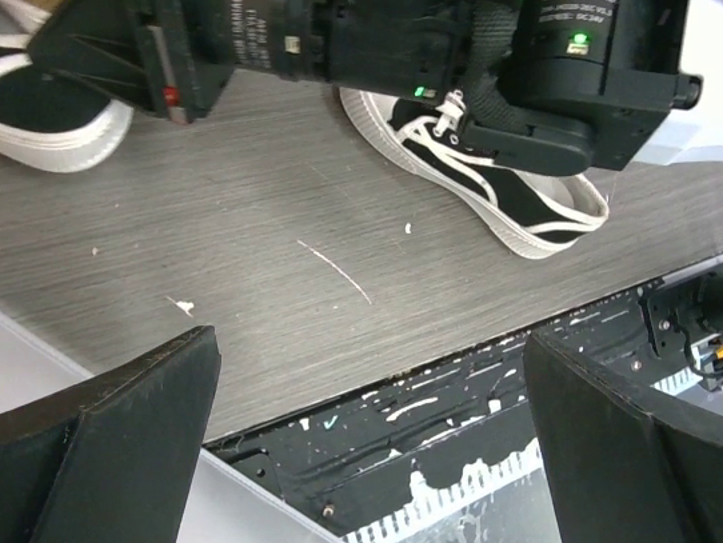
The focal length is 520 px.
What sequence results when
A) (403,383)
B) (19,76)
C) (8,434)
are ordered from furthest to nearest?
(403,383) > (19,76) > (8,434)

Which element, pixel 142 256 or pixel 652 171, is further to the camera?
pixel 652 171

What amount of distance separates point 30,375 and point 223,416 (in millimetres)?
127

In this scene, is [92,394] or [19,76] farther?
[19,76]

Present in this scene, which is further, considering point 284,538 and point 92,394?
point 284,538

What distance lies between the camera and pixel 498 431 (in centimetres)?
46.9

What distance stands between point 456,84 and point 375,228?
0.751ft

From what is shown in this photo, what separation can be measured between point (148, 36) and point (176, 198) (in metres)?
0.17

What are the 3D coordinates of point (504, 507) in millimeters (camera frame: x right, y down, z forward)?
(131, 216, 468)

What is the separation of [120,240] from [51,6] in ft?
0.50

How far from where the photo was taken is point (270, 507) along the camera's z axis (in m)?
0.39

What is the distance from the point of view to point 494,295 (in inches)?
18.72

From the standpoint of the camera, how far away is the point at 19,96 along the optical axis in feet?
0.88

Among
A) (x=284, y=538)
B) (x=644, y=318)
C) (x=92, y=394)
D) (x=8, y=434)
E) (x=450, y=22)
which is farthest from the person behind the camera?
(x=644, y=318)

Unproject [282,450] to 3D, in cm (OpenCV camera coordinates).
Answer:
(-6.0, 13.6, 39.7)

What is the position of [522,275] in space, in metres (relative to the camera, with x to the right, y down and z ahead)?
(0.152, 0.004, 0.488)

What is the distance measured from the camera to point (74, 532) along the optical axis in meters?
0.08

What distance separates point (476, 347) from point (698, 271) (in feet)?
1.01

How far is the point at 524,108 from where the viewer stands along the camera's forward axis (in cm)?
19.5

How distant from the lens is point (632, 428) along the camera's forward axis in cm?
8.5

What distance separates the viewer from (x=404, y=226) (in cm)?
44.4

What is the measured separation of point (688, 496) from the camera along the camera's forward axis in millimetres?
70

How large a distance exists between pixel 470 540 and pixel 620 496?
0.42m
